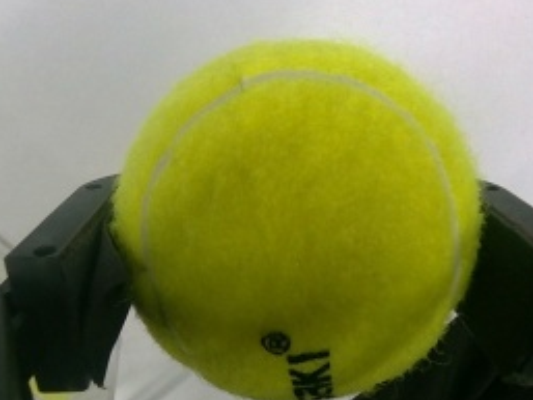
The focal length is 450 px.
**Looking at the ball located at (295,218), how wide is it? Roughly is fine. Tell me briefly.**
Width-wise, the ball located at (295,218) comes in at 3 in.

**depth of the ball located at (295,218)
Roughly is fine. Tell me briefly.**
The depth of the ball located at (295,218) is 3 in.

